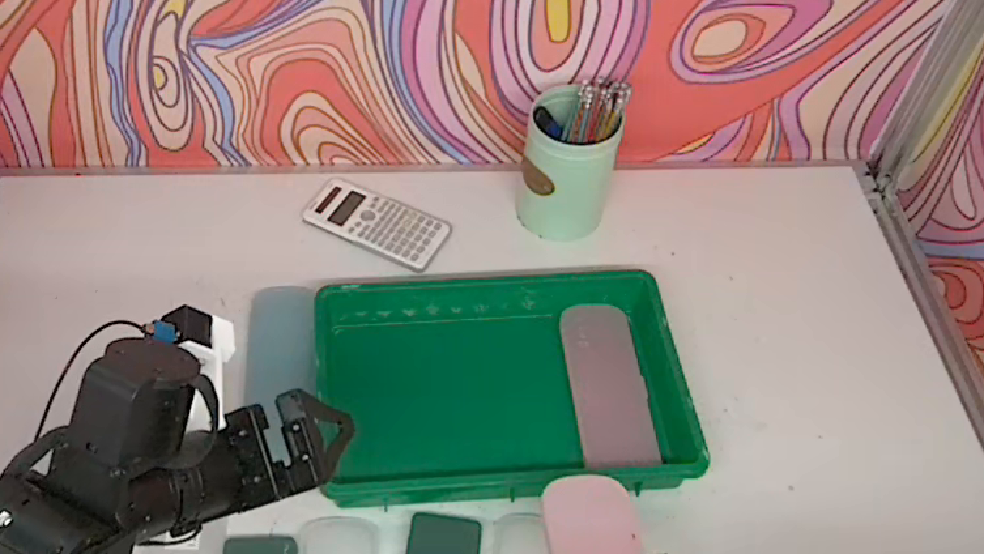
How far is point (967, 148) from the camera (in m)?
1.12
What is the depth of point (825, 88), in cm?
118.0
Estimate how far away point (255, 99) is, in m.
1.19
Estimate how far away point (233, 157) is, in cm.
125.9
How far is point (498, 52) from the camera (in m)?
1.14
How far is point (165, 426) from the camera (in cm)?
55.8
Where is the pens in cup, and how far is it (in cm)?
(593, 115), 107.1 cm
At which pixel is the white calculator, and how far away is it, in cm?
(375, 224), 115.8 cm
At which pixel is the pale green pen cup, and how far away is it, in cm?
(566, 187), 109.8 cm
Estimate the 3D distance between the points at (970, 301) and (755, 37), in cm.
39.5
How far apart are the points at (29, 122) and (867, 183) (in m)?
1.08
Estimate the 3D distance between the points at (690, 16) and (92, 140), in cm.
75.5
